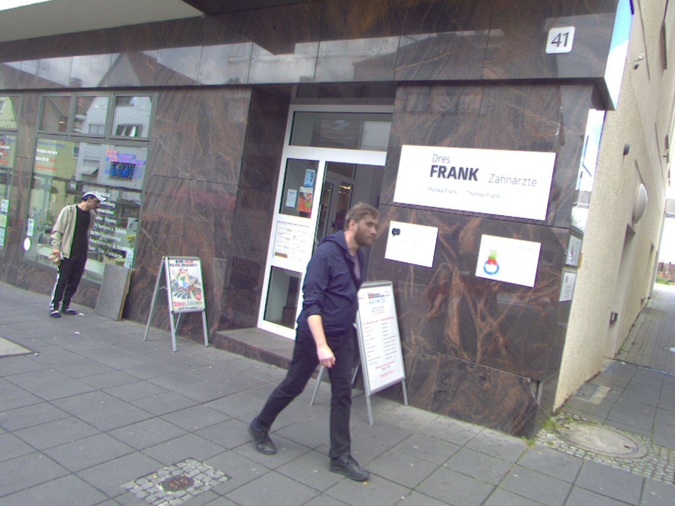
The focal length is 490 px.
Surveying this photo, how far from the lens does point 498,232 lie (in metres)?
4.05

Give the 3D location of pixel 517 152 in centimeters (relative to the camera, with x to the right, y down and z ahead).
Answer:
(152, -82, 403)

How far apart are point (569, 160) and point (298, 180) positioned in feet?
12.6

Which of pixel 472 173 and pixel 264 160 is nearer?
pixel 472 173

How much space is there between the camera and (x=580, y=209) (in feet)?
12.8

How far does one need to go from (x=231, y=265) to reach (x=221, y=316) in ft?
1.95

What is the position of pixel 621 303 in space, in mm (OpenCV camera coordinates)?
(5129, 869, 8419)

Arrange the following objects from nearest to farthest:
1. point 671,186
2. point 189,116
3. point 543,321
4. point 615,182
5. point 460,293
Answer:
point 543,321 → point 460,293 → point 615,182 → point 189,116 → point 671,186

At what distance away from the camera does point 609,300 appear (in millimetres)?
6527

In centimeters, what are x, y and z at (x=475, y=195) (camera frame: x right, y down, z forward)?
(122, -49, 424)

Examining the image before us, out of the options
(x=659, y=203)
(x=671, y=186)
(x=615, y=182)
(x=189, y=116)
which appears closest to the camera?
(x=615, y=182)

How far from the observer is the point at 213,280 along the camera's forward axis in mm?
6165

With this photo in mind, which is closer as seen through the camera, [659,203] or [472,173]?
[472,173]

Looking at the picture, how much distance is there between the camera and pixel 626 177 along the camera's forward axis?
6026 mm

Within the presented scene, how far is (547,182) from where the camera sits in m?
3.90

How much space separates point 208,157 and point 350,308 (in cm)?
383

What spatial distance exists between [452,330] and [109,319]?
5017 millimetres

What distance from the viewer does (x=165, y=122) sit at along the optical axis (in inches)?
269

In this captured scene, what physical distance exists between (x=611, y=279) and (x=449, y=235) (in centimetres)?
343

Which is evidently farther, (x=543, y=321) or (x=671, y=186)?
(x=671, y=186)

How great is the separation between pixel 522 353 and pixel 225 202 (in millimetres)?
3846

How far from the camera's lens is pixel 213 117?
6.26 m

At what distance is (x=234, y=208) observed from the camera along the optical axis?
19.6 ft
